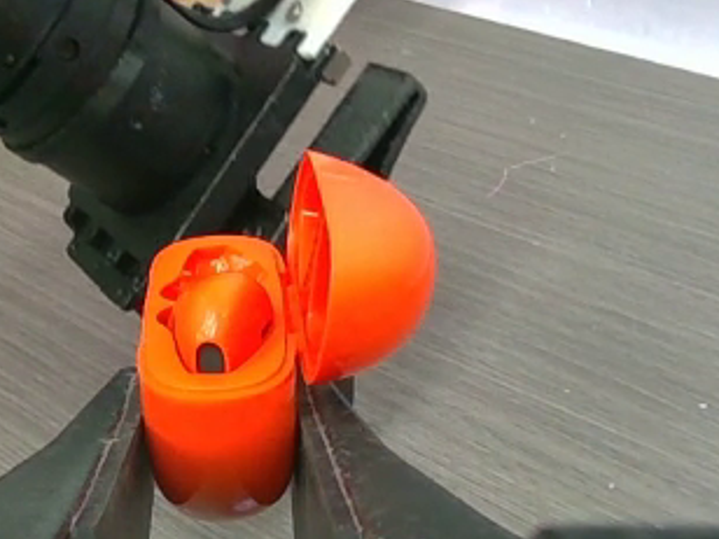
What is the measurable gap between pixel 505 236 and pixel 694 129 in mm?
151

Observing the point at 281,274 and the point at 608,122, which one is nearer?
the point at 281,274

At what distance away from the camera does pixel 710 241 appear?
448 mm

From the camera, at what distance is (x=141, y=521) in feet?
0.393

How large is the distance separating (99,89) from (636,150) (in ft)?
1.169

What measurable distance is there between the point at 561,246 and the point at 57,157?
0.272 metres

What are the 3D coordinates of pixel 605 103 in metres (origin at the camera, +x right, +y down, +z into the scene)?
(0.139, -0.094, 0.548)

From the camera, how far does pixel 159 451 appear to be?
0.114 m

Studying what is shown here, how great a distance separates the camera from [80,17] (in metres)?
0.211

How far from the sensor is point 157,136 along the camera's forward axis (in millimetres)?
233

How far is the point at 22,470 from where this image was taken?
0.097 meters

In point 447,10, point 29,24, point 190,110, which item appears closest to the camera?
point 29,24

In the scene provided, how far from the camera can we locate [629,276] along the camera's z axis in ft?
1.397

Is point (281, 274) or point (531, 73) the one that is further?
point (531, 73)

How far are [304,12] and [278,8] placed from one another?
0.012 metres

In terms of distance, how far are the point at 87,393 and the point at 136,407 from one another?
0.823ft

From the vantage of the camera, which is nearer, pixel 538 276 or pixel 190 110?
pixel 190 110

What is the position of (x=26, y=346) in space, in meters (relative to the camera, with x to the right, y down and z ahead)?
(-0.142, 0.033, 0.378)

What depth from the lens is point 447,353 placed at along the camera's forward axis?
38.3cm

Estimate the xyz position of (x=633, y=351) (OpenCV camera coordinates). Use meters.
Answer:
(0.110, 0.033, 0.389)

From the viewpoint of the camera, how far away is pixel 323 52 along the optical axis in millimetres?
247

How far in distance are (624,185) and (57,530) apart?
0.437 metres

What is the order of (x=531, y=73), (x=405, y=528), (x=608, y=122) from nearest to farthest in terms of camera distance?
(x=405, y=528), (x=608, y=122), (x=531, y=73)
